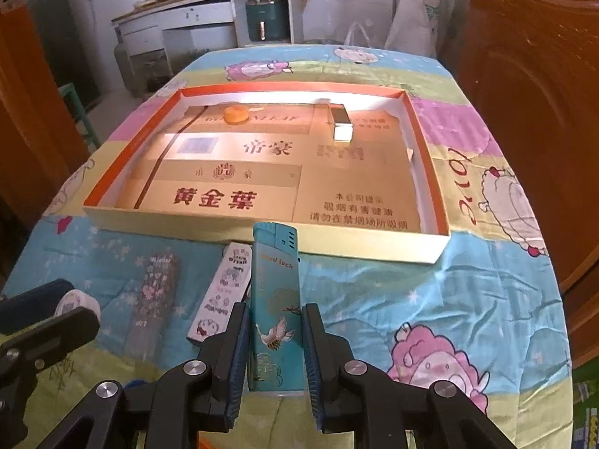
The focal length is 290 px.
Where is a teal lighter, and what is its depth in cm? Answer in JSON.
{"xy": [276, 359], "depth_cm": 11.0}
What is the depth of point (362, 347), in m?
0.16
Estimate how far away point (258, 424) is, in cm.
14.0
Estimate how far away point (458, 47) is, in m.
1.04
